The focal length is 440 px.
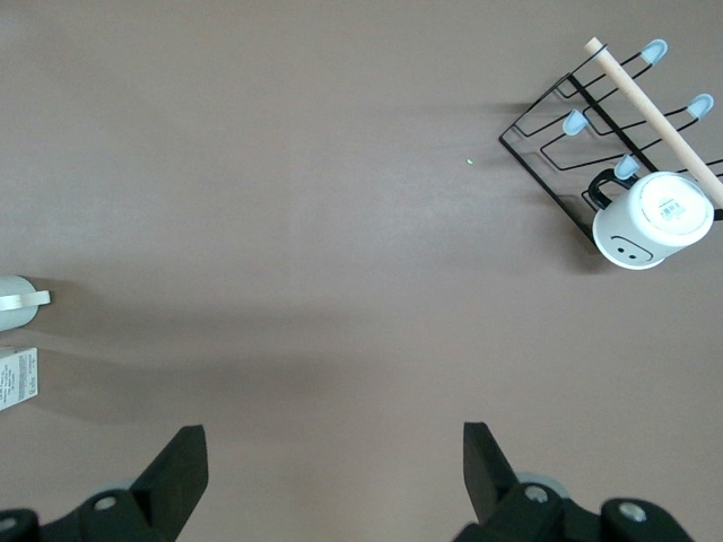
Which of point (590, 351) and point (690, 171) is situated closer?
point (690, 171)

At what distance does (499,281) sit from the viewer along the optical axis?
2.050 ft

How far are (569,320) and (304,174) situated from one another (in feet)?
1.422

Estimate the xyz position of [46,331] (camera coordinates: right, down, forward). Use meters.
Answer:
(-0.464, 0.086, 0.633)

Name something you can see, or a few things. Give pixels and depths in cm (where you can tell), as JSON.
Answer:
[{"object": "white smiley mug", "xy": [653, 220], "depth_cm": 45.5}, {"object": "wire rack", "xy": [565, 151]}]

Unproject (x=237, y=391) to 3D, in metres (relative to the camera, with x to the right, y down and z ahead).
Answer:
(-0.185, 0.173, 0.637)

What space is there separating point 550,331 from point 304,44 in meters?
0.535

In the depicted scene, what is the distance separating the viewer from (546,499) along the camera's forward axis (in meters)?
0.101

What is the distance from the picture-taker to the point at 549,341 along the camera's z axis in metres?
0.630

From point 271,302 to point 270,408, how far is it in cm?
15.7

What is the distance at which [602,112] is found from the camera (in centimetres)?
60.1

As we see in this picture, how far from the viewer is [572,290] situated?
0.625m

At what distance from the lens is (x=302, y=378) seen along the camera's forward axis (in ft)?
2.085

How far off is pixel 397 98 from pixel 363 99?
0.047 m

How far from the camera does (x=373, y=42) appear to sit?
0.604m

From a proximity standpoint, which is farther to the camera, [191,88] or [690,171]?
[191,88]

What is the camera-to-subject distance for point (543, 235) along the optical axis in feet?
2.034
